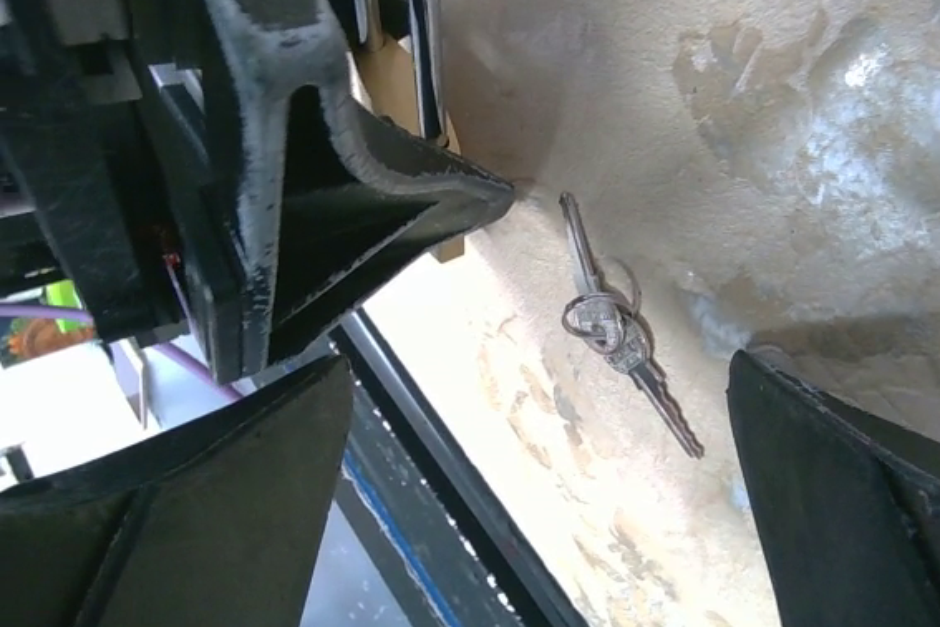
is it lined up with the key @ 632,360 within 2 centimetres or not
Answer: No.
